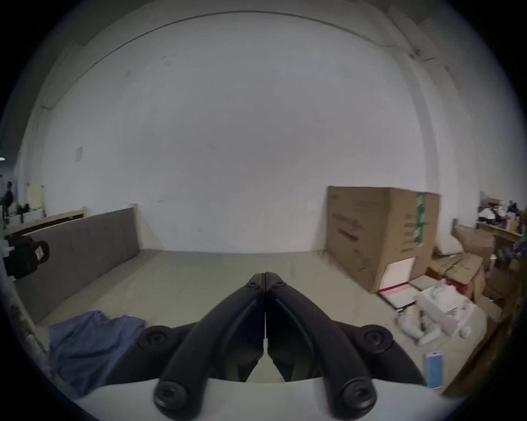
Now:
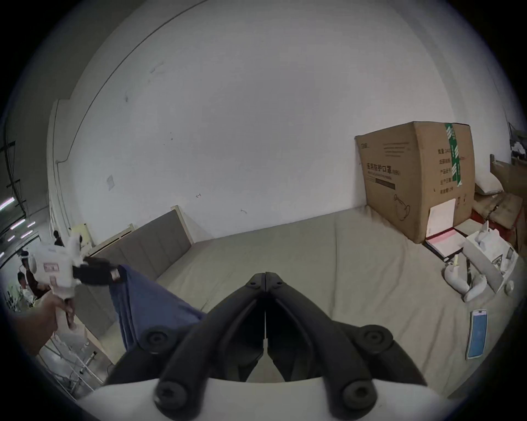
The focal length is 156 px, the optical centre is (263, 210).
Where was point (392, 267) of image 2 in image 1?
[345, 314]
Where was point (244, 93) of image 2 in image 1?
[239, 113]
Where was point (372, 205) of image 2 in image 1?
[331, 251]
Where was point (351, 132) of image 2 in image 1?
[326, 180]
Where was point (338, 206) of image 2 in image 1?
[297, 246]
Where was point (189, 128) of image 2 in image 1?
[174, 129]
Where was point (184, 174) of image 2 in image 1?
[153, 174]
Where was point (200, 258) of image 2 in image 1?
[147, 268]
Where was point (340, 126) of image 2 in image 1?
[318, 173]
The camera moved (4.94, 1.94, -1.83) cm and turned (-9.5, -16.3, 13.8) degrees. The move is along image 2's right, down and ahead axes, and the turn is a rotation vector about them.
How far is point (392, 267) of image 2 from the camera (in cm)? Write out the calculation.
Same point in image 1: (345, 314)
Lens distortion: too large to triangulate
Estimated depth ≈ 41.1 cm
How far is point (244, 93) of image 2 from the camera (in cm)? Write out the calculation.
Same point in image 1: (239, 113)
Lens distortion: too large to triangulate
Estimated depth ≈ 90.0 cm
